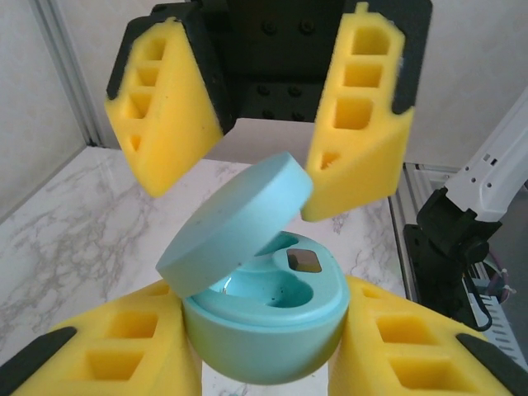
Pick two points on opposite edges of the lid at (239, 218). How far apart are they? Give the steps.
Physical span ~ 3.5 cm
Opposite edges: (168, 283), (298, 166)
Span in pixels = sqrt((298 - 168)**2 + (283 - 166)**2) = 175 px
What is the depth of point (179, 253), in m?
0.06
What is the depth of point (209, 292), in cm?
6.5
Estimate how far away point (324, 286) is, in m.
0.07
